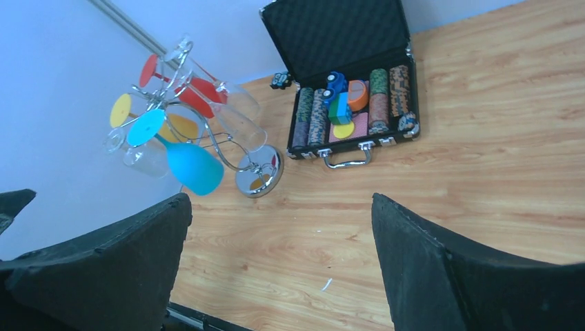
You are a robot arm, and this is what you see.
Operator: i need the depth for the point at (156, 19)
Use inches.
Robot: roughly 34.2 in
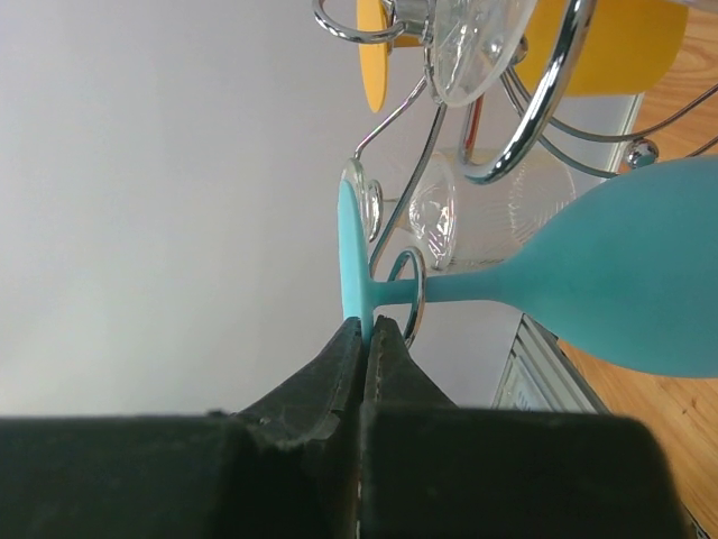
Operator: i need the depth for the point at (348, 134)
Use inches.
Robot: roughly 22.9 in
